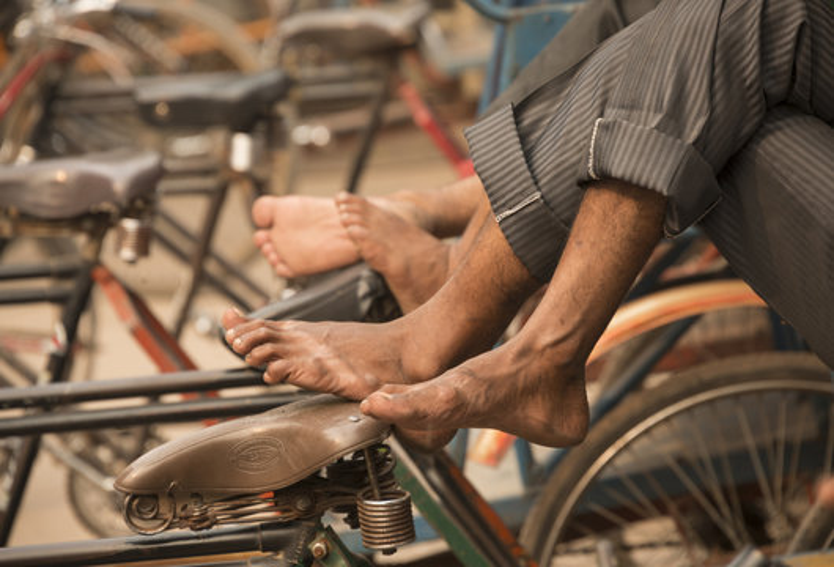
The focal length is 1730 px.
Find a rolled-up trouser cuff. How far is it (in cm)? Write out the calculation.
Location: (515, 194)
Opposite edges: (483, 118), (549, 277)
Apparent size = √((549 - 483)² + (277 - 118)²) = 172 px
True size ≈ 17.2 cm
Distance = focal length · true size / apparent size = 1730 · 17.2 / 172 = 173.0 cm
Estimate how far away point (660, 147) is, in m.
1.571
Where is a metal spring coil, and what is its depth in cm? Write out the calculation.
Location: (386, 520)
Opposite edges: (384, 490), (387, 550)
Apparent size = √((387 - 384)² + (550 - 490)²) = 60 px
True size ≈ 5.4 cm
Distance = focal length · true size / apparent size = 1730 · 5.4 / 60 = 155.7 cm
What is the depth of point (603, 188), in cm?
161.6
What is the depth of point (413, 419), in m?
1.571
